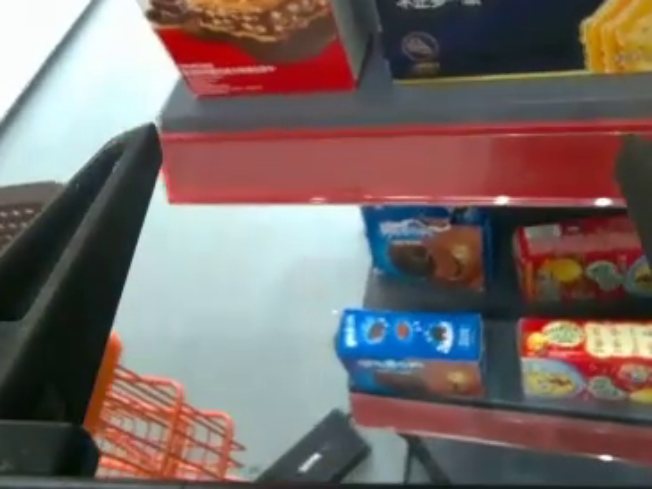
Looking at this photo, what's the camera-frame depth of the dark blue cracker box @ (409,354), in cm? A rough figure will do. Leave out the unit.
55
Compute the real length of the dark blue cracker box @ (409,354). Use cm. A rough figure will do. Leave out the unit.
14
